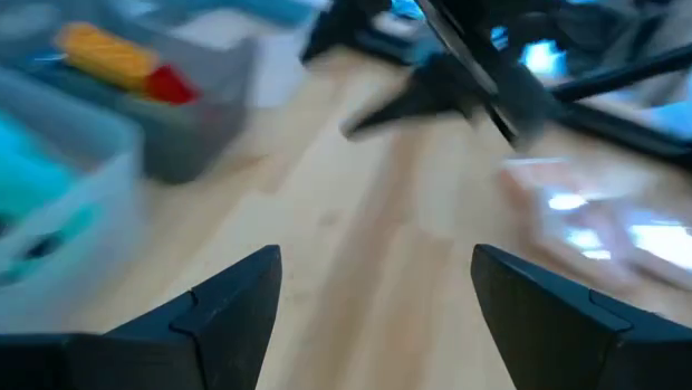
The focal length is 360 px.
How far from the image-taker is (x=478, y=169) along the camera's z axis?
0.397 metres

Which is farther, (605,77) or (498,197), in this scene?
(605,77)

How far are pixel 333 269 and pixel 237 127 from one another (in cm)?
16.9

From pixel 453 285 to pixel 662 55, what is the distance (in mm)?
402

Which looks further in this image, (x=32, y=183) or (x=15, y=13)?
(x=15, y=13)

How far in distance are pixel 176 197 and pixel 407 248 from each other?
0.627 feet

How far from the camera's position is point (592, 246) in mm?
306

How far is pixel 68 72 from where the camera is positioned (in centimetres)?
30.8

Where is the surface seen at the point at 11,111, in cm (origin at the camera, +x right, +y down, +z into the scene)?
(-21.8, -5.5, 23.6)

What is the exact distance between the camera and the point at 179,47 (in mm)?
350

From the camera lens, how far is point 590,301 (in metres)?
0.068

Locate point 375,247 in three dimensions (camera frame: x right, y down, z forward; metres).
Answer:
(0.024, 0.043, 0.294)

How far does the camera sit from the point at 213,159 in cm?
32.1

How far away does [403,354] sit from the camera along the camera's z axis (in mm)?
237

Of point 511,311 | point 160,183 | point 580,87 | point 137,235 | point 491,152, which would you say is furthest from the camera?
point 580,87

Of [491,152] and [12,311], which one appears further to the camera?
[491,152]

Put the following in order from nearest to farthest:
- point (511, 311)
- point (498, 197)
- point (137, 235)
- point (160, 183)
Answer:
point (511, 311) → point (137, 235) → point (160, 183) → point (498, 197)

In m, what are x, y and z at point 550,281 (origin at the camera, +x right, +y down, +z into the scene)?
(0.045, 0.019, 0.078)

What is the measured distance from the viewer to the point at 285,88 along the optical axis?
0.426m

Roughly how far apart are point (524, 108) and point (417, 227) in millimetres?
165

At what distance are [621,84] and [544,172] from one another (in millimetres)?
186

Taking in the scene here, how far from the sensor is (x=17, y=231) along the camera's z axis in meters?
0.159

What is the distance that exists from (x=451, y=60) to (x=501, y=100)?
39mm
